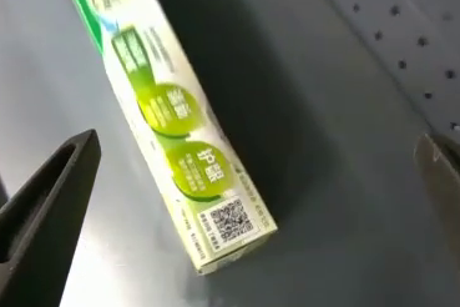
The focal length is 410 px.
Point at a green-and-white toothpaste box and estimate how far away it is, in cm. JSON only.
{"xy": [223, 222], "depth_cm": 17.9}
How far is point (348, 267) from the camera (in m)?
0.229
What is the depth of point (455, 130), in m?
0.248
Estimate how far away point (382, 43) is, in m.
0.266
